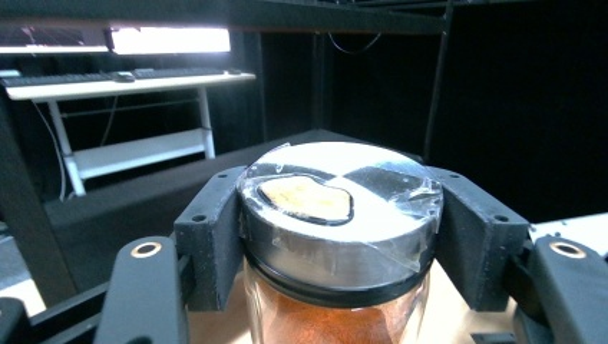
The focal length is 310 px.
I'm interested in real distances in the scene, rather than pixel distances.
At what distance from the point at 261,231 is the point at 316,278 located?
0.017m

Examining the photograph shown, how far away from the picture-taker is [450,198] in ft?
0.279

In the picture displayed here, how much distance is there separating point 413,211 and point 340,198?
0.74 inches

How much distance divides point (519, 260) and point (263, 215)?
60mm

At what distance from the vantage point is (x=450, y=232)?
0.279 ft

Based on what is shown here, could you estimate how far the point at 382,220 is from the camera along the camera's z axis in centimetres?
7.5

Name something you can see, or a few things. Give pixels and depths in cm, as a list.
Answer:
- shiny metal lid [342,215]: 7.6 cm

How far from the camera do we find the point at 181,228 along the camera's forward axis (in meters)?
0.071

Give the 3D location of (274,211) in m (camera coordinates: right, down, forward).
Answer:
(-0.007, 0.010, 0.077)

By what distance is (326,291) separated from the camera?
0.238 ft

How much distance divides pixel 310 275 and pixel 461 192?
0.047 metres

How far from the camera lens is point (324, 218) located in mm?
75

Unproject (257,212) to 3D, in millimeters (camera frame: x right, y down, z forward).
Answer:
(-12, 10, 77)

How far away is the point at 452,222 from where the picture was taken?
84 mm

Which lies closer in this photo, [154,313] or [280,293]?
[154,313]

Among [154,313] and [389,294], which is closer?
[154,313]

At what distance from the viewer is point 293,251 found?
0.072 meters
